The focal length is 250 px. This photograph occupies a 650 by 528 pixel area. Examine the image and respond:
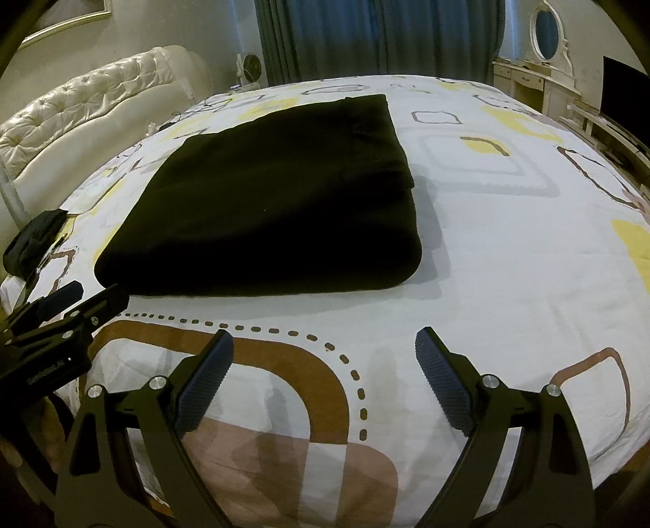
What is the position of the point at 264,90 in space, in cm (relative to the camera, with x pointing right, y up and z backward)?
(-36.3, 101.3, -119.9)

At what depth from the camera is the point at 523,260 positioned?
16.1 cm

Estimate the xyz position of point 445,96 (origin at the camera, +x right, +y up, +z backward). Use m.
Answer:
(0.414, 0.572, -0.653)

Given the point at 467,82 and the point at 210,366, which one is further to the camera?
the point at 467,82

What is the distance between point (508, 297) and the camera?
0.142m

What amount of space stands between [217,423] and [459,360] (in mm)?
126

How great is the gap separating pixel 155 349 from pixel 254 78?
286.7 centimetres

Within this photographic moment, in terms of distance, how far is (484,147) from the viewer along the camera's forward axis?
0.323m

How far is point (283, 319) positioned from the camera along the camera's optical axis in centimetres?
15.5

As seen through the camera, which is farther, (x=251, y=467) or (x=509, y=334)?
(x=509, y=334)

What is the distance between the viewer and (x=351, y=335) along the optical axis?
143 mm

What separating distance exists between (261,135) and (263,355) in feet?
0.672

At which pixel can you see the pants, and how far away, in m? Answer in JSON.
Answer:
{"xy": [276, 207], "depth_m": 0.148}

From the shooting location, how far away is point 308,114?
21.5cm

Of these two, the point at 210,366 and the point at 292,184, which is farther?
the point at 292,184

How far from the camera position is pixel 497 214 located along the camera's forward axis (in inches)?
8.02

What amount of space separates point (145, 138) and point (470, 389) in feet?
4.615

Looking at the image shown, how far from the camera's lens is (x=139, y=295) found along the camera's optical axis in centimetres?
18.3
